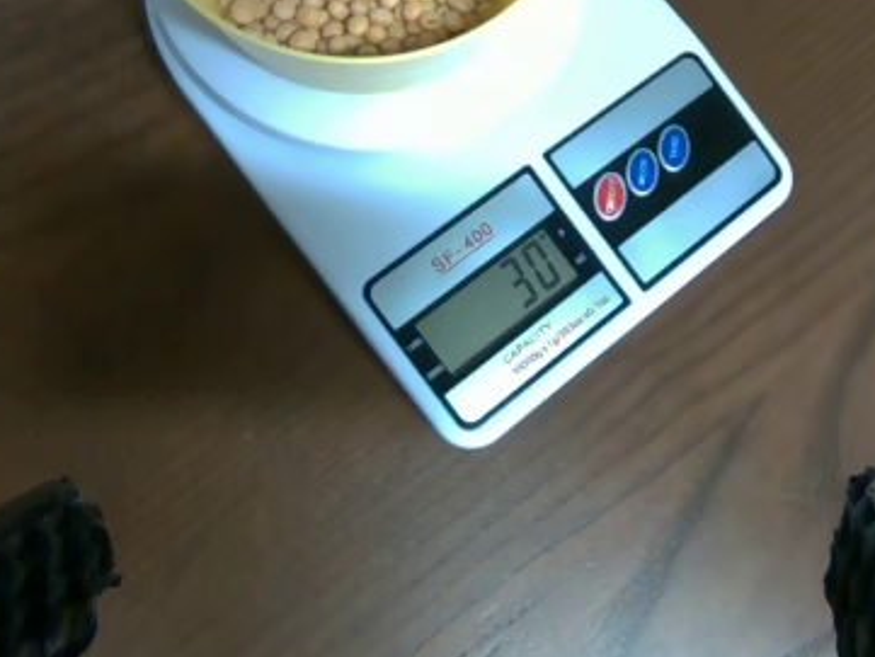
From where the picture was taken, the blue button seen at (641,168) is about 26.0 centimetres away.
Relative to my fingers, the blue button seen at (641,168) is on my right.
